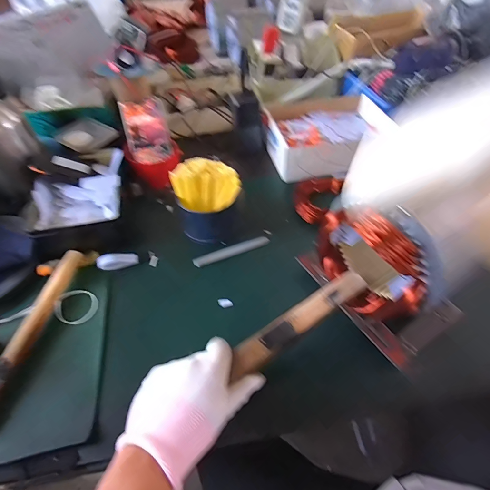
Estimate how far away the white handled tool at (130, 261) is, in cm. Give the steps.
Edges: (95, 263), (158, 258)
Real size parallel to the image plane ≈ 10.3 cm
Apparent size = √((158 - 95)² + (263 - 258)²) = 63 px
Focal length ≈ 320 px
Distance from the camera = focal length · real size / apparent size = 320 · 10.3 / 63 = 52.3 cm
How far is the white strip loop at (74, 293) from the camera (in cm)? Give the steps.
Edges: (55, 307), (98, 307)
Real size parallel to the image plane ≈ 6.4 cm
Apparent size = 98 - 55 = 43 px
Distance from the camera = focal length · real size / apparent size = 320 · 6.4 / 43 = 47.6 cm
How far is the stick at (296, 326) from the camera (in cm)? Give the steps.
Edges: (230, 372), (359, 275)
Real size parallel to the image plane ≈ 18.8 cm
Apparent size = √((359 - 230)² + (372 - 275)²) = 161 px
Distance from the camera = focal length · real size / apparent size = 320 · 18.8 / 161 = 37.4 cm
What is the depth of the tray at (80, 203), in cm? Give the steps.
Edges: (120, 150), (39, 261)
Real size parallel to the image plane ≈ 24.7 cm
Apparent size = √((120 - 39)² + (261 - 150)²) = 137 px
Distance from the camera = focal length · real size / apparent size = 320 · 24.7 / 137 = 57.7 cm
